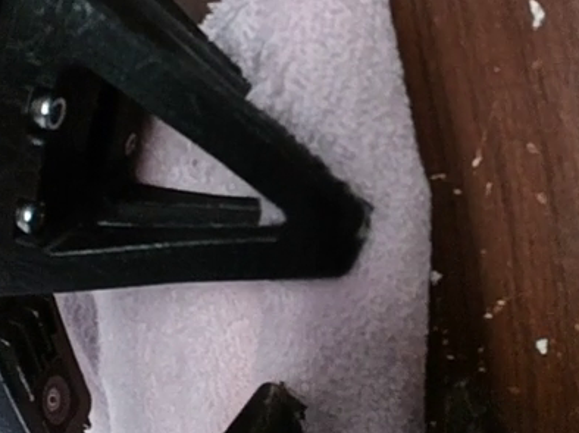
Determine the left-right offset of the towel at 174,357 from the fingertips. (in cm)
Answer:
It comes to 5.2 centimetres to the left.
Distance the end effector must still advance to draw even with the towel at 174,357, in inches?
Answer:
Approx. 0.9 inches.
